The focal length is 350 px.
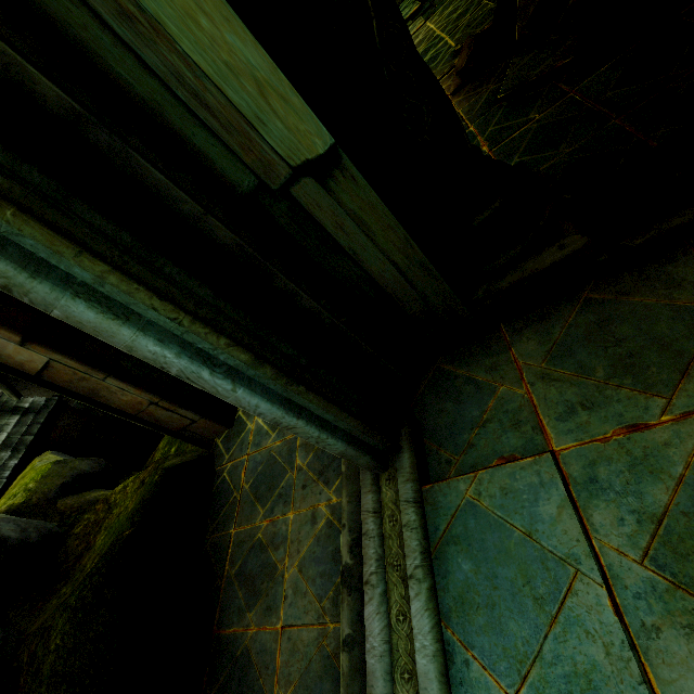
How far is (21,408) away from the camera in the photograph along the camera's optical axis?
1110 cm

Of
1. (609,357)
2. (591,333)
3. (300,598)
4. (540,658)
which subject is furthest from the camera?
(300,598)

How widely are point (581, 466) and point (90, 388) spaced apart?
5.48 meters

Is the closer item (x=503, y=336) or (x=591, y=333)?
(x=591, y=333)

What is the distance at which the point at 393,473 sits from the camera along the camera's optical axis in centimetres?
247

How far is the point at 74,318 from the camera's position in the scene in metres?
1.35

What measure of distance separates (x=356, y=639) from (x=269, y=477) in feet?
7.42

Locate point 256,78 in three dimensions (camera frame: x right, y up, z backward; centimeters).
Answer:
(-38, 113, -146)

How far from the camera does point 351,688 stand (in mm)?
2145

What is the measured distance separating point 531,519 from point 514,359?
3.34 ft

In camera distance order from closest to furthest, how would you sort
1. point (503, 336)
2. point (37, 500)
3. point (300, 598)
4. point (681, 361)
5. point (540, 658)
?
point (540, 658), point (681, 361), point (503, 336), point (300, 598), point (37, 500)

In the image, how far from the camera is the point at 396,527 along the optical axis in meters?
2.25

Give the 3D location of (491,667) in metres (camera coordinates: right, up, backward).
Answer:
(0.67, -1.49, -1.61)

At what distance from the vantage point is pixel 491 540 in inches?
73.9

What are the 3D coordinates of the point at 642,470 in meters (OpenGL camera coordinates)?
(1.41, -0.59, -1.65)

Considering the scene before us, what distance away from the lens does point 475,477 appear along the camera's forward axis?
6.90 ft

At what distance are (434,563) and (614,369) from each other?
150 centimetres

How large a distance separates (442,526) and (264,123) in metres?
2.36

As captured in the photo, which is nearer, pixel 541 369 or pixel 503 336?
pixel 541 369

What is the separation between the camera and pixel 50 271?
4.22ft

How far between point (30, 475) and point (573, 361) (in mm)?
10047

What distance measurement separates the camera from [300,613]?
9.91 ft
